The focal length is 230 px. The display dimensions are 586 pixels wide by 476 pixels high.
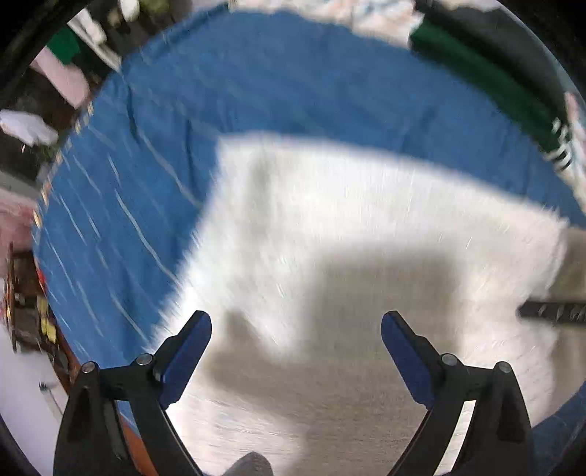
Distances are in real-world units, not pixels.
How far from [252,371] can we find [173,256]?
0.12 meters

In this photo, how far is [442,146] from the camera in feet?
0.60

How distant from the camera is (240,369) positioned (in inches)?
6.69

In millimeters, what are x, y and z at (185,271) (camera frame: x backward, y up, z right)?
(-184, -18, -98)

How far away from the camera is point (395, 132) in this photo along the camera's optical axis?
0.19 m

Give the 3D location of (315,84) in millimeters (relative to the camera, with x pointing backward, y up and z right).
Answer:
(-204, 190, 23)

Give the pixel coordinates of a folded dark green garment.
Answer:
(487, 77)

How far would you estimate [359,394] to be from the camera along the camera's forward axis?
158 mm

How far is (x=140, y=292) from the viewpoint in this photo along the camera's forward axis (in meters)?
0.18

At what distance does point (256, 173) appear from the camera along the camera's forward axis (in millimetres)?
192

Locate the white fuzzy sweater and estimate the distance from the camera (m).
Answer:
[359,234], 0.178 m

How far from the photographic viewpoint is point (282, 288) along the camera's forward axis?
177 mm

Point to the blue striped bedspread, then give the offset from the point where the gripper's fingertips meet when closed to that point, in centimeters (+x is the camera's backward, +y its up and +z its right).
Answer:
(278,84), offset (-7.7, 22.7, -1.8)

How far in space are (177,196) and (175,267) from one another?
0.07 metres

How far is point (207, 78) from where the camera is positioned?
22.7 cm

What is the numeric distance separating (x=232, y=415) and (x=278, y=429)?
1.75 inches

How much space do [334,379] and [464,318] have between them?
0.425 feet
